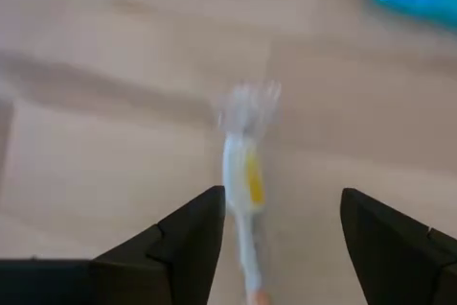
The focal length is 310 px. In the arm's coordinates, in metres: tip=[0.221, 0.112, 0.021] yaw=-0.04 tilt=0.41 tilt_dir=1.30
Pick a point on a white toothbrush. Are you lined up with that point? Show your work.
White toothbrush: at (249, 177)
Going straight down, the gripper lands at: (268, 190)
Offset right in the picture ≈ -0.009 m
Offset up in the picture ≈ 0.006 m
Picture right, in the arm's axes = (cos(yaw), sin(yaw)) = (cos(-0.04), sin(-0.04)) = (0.999, -0.040)
Picture up, in the arm's axes = (-sin(yaw), cos(yaw)) = (0.040, 0.999)
Move = offset right * picture right + offset up * picture up = -0.009 * (0.999, -0.040) + 0.006 * (0.040, 0.999) = (-0.009, 0.006) m
New position = tip + move = (0.221, 0.112) + (-0.009, 0.006) = (0.212, 0.118) m
Length of the move = sqrt((-0.009)^2 + 0.006^2) = 0.011 m
Lined up (within 0.02 m)? 0.011 < 0.02, so yes
